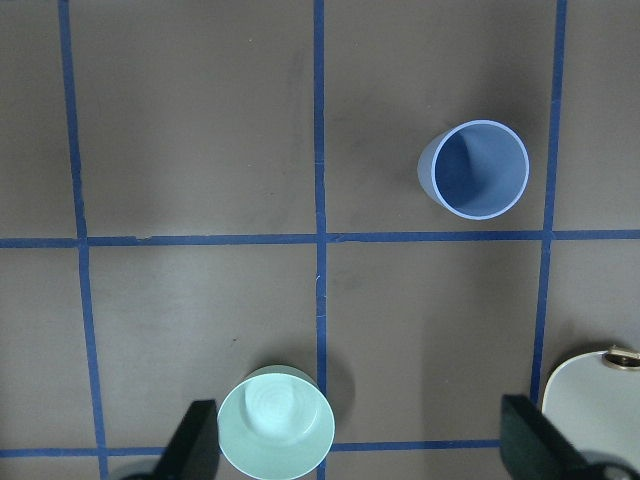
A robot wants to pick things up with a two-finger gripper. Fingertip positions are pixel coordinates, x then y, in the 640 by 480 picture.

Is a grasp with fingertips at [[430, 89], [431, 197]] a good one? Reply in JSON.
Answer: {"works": false, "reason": "finger_hits_object"}

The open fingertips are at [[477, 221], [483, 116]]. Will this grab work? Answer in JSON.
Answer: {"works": true}

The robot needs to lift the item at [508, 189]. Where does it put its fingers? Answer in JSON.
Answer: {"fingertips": [[463, 221], [476, 115]]}

